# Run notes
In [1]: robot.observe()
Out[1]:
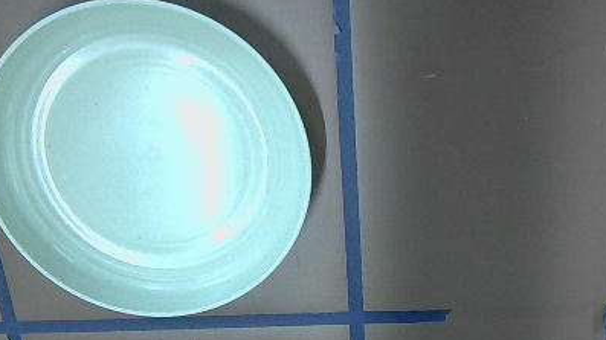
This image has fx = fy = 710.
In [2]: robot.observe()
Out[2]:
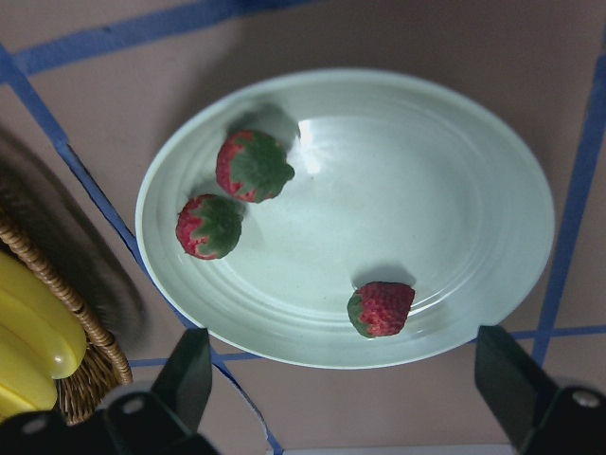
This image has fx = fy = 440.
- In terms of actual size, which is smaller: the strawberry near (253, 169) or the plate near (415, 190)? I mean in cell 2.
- the strawberry
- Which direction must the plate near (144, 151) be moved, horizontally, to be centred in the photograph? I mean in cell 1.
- right
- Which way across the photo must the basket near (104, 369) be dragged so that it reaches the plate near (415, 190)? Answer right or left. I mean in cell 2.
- right
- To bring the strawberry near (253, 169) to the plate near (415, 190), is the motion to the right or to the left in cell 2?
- right
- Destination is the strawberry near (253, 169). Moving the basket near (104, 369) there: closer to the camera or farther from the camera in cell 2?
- closer
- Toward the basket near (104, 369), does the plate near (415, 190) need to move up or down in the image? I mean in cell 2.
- down
